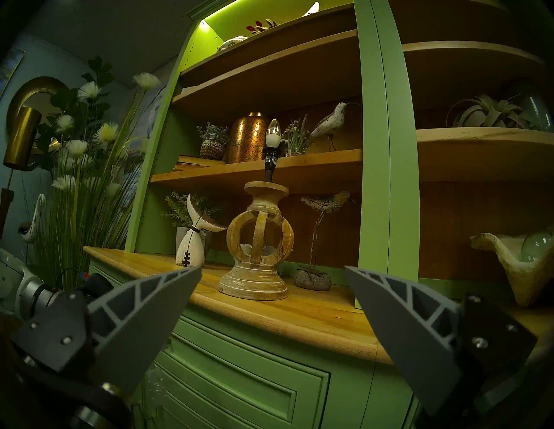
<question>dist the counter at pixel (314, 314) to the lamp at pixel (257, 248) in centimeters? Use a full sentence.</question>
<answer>The distance from the counter at pixel (314, 314) to the lamp at pixel (257, 248) is 14.5 cm.</answer>
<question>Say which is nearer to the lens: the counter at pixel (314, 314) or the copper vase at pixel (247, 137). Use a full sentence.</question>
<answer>Out of the counter at pixel (314, 314) and the copper vase at pixel (247, 137), closest to the camera is the counter.</answer>
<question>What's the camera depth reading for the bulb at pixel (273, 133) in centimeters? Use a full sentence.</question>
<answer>The bulb at pixel (273, 133) lies at roughly 47.1 cm from the camera.</answer>
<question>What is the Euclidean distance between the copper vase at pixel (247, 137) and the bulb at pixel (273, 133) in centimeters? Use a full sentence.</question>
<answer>The copper vase at pixel (247, 137) and the bulb at pixel (273, 133) are 27.7 cm apart.</answer>
